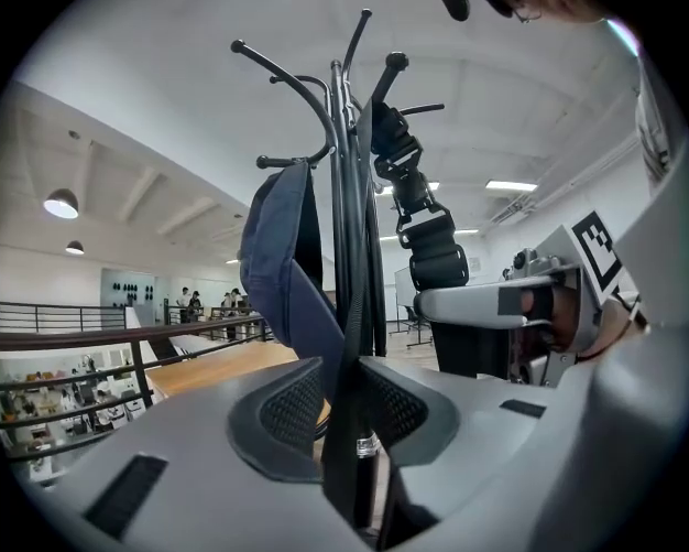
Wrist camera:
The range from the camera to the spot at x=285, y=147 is 227 centimetres.
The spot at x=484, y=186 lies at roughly 312 centimetres from the camera.
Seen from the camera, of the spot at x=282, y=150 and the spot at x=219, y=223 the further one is the spot at x=219, y=223.
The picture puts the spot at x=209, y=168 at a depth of 102 centimetres.
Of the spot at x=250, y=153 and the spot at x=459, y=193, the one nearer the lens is the spot at x=250, y=153.
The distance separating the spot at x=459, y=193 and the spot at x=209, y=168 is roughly 488 centimetres.
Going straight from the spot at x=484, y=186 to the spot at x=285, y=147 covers 454 centimetres.
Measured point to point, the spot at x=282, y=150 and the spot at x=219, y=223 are 296 centimetres apart.
